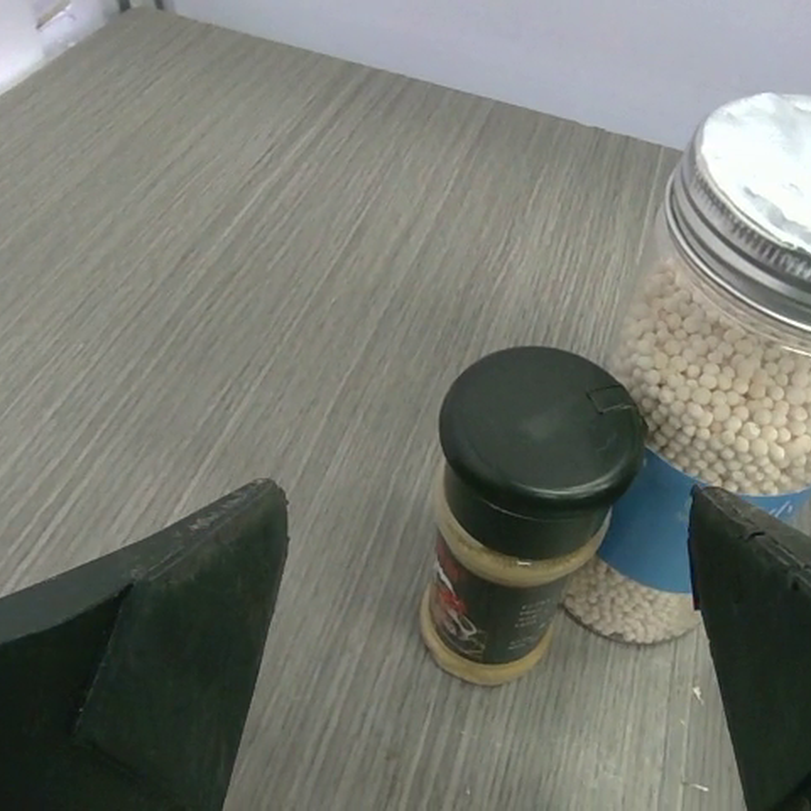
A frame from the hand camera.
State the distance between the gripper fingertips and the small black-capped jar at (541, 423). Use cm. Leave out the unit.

2.1

